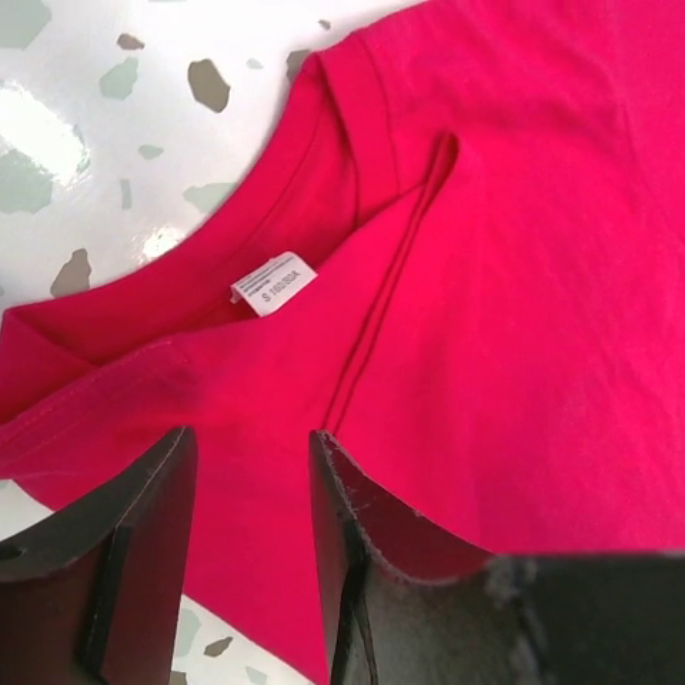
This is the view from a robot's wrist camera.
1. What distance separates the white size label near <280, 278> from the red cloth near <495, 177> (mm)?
approximately 132 mm
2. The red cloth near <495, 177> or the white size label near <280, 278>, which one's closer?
the white size label
